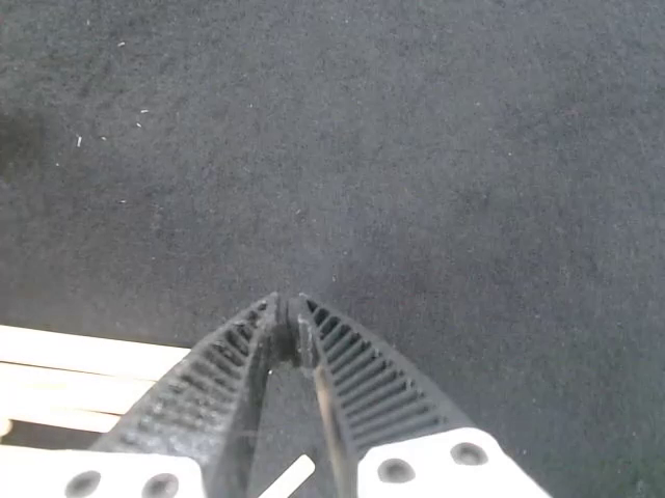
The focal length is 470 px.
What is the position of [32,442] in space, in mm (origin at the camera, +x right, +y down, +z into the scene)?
(-96, 66, 153)

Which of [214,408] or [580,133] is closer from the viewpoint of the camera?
[214,408]

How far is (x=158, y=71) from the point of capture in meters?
0.180

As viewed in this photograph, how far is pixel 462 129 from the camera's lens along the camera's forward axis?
17.6 centimetres

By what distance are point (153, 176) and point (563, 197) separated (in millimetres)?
149

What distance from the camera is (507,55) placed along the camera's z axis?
18.2 centimetres

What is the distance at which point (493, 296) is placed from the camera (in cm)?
16.4

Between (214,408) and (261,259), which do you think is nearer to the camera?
(214,408)

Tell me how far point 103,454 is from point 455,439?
0.058 meters

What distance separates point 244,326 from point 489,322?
89mm

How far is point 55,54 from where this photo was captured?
0.594 feet

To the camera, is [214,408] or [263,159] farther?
[263,159]

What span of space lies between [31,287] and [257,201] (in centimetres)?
8.3

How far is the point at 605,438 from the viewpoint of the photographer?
6.08 inches

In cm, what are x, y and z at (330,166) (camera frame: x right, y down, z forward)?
(0.2, -2.8, 17.3)

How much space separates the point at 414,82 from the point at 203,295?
11.1 centimetres

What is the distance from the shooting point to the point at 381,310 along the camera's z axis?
0.534 ft

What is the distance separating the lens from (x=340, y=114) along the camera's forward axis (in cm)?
17.7

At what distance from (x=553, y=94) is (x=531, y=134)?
0.018 metres

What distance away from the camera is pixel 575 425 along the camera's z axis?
0.155 metres

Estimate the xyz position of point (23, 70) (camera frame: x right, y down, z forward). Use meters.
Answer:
(-0.116, -0.066, 0.180)
